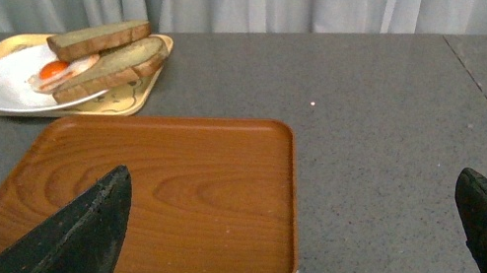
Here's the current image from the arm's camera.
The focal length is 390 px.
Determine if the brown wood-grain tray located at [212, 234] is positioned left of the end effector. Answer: Yes.
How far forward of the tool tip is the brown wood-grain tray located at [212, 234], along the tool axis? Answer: Looks like 6.8 inches.
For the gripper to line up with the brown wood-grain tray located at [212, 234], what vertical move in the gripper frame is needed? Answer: Should be 9.0 inches down.
